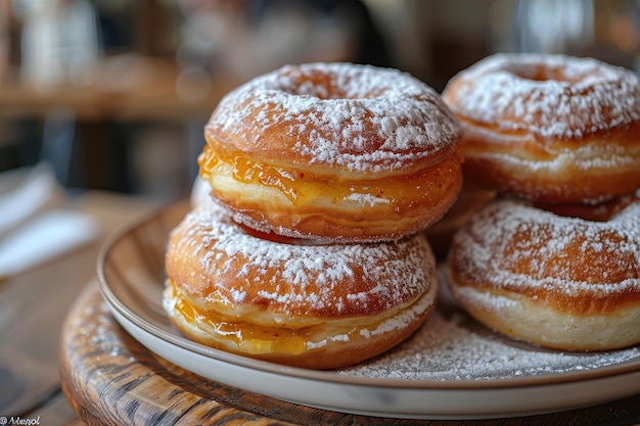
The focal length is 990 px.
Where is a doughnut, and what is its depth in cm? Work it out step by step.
Position in the image: (293, 291)
Edges: (167, 279), (432, 305)
Apparent span = sqrt((432 - 167)^2 + (305 - 279)^2) = 266 px
True span: about 8.8 cm
Depth = focal length * true span / apparent span = 990 * 8.8 / 266 = 32.8 cm
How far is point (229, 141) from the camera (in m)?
0.34
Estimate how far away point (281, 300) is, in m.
0.32
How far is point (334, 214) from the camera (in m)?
0.33
